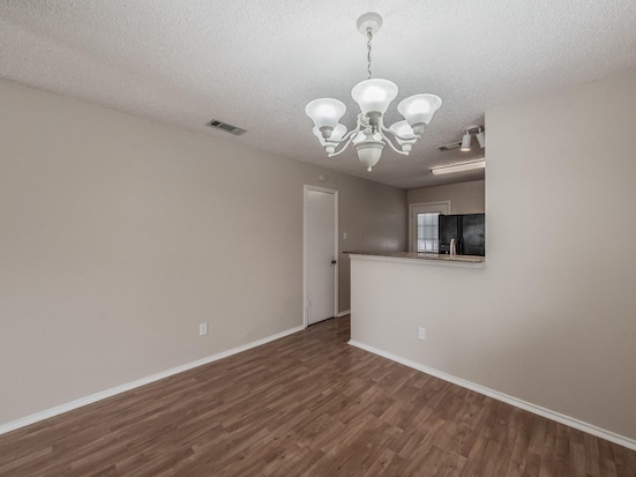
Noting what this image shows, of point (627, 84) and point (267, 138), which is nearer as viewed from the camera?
point (627, 84)

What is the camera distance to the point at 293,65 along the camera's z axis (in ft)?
5.64

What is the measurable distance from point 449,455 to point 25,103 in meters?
3.74

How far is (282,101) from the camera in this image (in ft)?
7.14

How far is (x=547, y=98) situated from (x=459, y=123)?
68 centimetres

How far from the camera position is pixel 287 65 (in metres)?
1.72

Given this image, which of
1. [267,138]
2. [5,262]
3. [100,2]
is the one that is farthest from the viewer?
[267,138]

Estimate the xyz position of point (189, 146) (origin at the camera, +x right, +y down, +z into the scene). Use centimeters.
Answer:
(-131, -95, 285)

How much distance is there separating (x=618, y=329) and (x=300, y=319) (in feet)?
10.5

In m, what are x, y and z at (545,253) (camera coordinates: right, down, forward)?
(1.71, 0.11, 1.91)

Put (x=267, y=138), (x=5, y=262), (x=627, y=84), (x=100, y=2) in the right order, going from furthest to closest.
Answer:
1. (x=267, y=138)
2. (x=5, y=262)
3. (x=627, y=84)
4. (x=100, y=2)

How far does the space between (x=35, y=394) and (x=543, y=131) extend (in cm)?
426

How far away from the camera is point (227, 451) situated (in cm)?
172

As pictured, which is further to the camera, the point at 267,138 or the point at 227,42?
the point at 267,138

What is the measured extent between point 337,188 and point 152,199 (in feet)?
8.67

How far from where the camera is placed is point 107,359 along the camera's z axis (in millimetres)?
2382

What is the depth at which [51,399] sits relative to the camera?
214 centimetres

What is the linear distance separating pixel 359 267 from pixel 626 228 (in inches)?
89.1

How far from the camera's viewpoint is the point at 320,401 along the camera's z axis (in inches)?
86.1

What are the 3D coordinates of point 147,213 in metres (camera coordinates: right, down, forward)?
(-1.57, -0.24, 2.59)

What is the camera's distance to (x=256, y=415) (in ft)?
6.73

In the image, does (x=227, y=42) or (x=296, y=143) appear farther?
(x=296, y=143)

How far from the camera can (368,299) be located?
3185 mm
